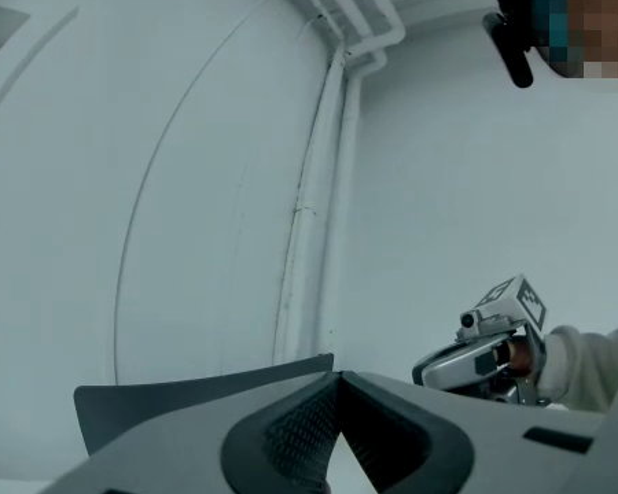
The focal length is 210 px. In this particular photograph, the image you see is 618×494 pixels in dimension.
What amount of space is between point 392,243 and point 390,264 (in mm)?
110

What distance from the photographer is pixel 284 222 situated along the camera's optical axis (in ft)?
2.82

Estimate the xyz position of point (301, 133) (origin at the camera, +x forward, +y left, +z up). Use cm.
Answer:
(96.3, 4.6, 54.8)

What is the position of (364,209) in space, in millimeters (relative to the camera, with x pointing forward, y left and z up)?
(1150, -312, 220)

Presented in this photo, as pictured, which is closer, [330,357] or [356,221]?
[330,357]

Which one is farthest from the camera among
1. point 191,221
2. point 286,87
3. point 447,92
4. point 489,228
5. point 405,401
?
point 447,92

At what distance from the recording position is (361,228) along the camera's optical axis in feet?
3.61

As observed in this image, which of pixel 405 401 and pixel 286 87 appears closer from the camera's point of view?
pixel 405 401

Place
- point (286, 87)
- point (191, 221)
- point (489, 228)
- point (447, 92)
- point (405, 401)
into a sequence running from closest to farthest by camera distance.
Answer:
point (405, 401)
point (191, 221)
point (489, 228)
point (286, 87)
point (447, 92)

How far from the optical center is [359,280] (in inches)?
39.40

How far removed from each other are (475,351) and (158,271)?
65.8cm

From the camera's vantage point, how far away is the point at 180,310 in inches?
20.71

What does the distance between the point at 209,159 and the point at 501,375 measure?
828 millimetres

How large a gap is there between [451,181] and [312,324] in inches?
39.09

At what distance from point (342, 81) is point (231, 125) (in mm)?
1146

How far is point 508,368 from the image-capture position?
143 millimetres

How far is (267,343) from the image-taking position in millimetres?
735

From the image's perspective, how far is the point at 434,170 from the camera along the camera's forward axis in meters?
0.98

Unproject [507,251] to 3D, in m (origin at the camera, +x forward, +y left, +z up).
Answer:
(0.659, -0.850, 0.005)

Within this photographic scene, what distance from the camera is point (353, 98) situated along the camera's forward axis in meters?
1.26

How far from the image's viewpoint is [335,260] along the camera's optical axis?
93.9cm

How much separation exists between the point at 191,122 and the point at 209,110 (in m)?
0.09
